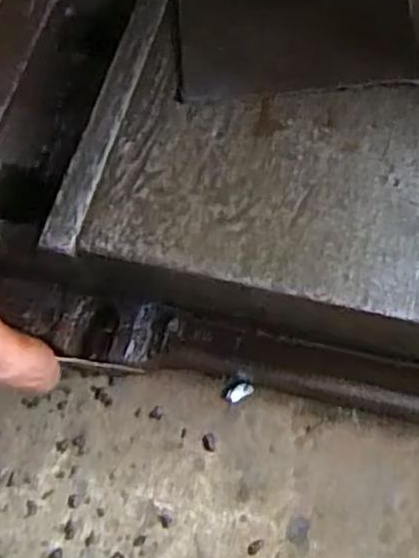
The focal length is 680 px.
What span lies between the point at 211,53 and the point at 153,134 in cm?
5.0

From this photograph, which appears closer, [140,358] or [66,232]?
[66,232]

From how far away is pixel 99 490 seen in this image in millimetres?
384

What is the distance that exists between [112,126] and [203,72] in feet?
0.16

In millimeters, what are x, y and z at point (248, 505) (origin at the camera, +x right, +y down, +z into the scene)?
(22, 114, 371)

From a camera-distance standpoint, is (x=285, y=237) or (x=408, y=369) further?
(x=408, y=369)

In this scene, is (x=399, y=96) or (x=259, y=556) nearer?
(x=399, y=96)

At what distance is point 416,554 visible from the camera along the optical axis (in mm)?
353

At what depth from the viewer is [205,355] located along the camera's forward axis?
0.36 metres

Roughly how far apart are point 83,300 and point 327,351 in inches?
5.22

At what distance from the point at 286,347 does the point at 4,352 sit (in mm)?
147

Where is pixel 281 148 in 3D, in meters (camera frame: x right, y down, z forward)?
(0.032, -0.059, 0.299)

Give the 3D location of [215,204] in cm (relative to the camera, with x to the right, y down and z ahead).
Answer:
(0.3, -3.3, 29.3)

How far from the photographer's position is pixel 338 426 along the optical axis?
1.240 ft

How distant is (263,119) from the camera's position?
304 millimetres

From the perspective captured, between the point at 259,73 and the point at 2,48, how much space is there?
0.466 ft

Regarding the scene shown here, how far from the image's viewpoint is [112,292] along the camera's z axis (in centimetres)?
38.0

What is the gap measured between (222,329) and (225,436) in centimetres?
6.0

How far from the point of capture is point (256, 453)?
1.240 feet

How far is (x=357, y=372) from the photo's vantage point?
359 mm

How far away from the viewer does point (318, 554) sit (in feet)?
1.18
